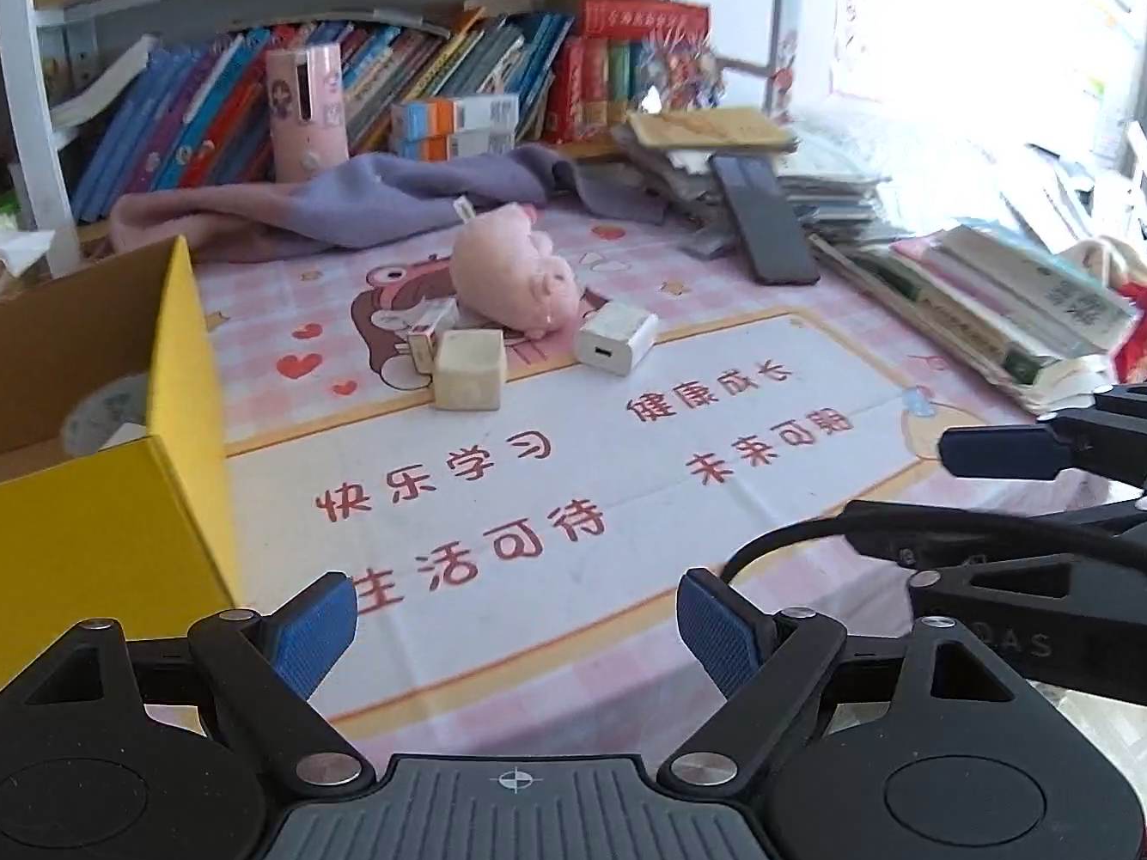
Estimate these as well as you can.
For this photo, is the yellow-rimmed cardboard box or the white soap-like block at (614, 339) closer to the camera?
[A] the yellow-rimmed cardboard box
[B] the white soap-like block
A

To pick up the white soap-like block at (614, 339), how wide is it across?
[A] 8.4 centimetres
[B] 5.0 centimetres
B

